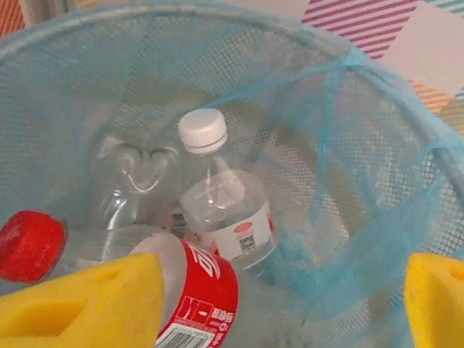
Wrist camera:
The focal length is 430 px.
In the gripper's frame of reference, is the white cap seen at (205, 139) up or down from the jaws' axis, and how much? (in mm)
down by 57 millimeters

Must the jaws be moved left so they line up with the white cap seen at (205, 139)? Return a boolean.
true

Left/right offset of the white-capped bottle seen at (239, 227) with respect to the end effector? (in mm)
left by 29 millimeters

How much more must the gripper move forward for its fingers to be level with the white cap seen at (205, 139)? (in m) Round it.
about 0.16 meters

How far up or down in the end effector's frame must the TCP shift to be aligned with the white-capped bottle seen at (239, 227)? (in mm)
down by 128 millimeters

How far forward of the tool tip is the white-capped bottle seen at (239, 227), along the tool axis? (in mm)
about 163 millimeters

